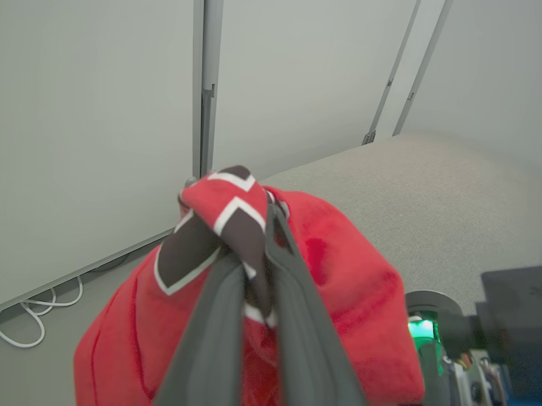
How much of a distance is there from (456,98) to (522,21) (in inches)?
13.84

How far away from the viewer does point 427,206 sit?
604mm

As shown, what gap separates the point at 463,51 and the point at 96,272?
1637 mm

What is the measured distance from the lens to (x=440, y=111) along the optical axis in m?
1.306

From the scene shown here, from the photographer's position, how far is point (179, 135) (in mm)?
709

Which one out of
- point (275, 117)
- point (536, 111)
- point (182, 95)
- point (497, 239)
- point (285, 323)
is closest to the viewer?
point (285, 323)

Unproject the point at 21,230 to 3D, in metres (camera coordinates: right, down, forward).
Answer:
(-0.513, 0.057, 0.538)

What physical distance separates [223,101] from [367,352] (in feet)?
2.510

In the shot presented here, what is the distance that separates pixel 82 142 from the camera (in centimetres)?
54.4

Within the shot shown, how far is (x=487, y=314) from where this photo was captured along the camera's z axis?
9.0 cm

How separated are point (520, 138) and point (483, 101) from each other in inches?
8.54

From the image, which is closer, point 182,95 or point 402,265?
point 402,265

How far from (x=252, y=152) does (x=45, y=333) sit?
0.747 meters

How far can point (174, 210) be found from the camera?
2.706 ft

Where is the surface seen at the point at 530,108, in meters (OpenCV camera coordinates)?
(1.036, -0.377, 1.056)

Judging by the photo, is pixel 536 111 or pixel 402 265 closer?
pixel 402 265

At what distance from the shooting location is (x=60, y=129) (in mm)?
503

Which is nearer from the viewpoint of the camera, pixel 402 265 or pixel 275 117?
pixel 402 265

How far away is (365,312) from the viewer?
8.8 centimetres

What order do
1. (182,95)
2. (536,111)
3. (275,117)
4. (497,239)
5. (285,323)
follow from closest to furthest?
(285,323) < (497,239) < (182,95) < (275,117) < (536,111)

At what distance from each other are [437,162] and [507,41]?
70.9cm

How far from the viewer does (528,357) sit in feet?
0.257

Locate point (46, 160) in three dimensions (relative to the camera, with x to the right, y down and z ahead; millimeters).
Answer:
(-438, -82, 512)
